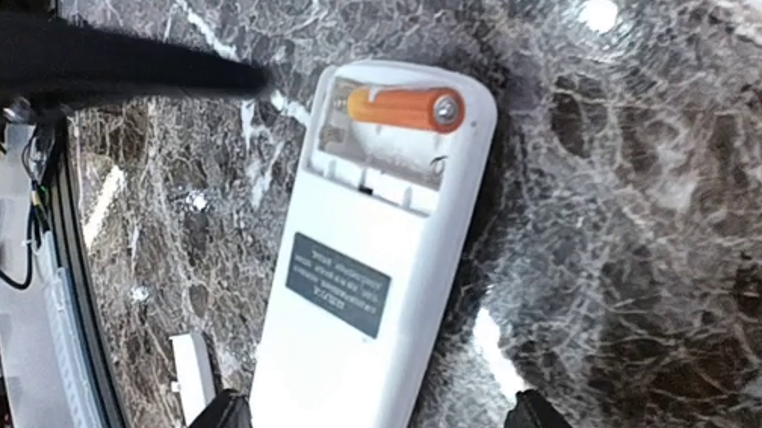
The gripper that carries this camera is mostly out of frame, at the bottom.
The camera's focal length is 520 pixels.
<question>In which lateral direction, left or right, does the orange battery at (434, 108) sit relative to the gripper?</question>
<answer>Right.</answer>
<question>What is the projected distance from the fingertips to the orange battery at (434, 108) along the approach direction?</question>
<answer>About 4.4 centimetres.</answer>
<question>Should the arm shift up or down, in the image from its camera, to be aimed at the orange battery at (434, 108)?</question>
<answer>Up.</answer>
